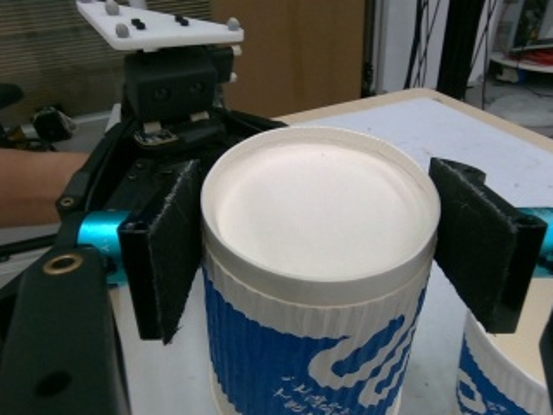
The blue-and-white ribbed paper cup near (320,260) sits 8 centimetres from the camera.
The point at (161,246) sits 8 centimetres from the camera.
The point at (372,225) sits 9 centimetres from the camera.
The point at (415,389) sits 23 centimetres from the camera.
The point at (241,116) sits 22 centimetres from the camera.
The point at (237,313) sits 9 centimetres from the camera.
